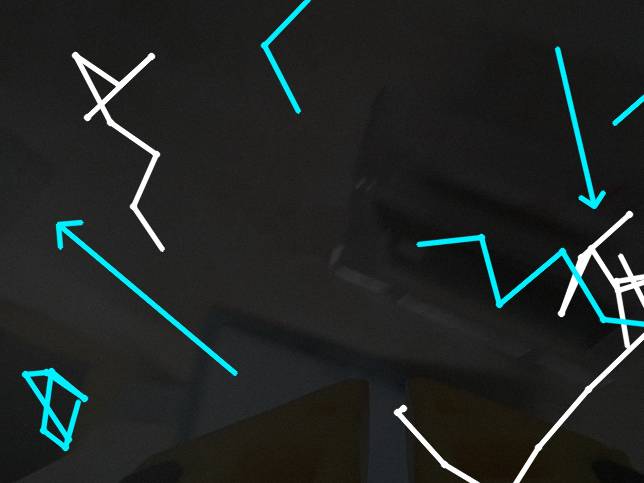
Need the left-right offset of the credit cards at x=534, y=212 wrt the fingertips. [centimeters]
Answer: 5.3 centimeters right.
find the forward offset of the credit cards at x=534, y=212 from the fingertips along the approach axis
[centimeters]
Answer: 9.9 centimeters.
